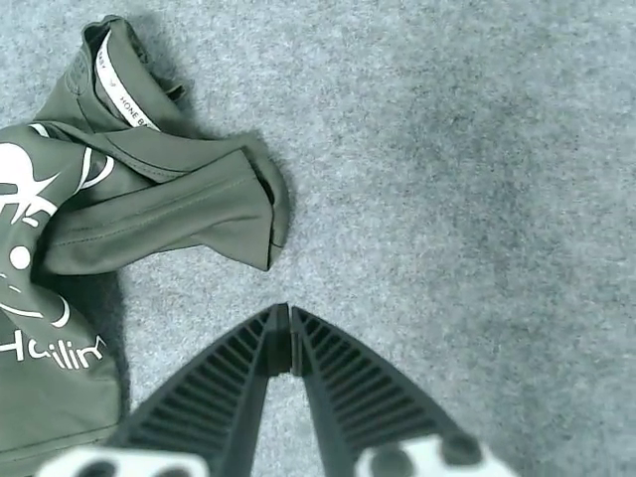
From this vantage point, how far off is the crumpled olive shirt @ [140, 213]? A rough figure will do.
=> 25 cm
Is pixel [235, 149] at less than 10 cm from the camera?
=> no
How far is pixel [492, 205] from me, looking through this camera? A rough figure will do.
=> 27 cm
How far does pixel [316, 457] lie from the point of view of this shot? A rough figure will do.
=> 28 cm
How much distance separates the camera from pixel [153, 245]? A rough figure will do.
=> 24 cm
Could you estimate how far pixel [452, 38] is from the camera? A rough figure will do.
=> 27 cm
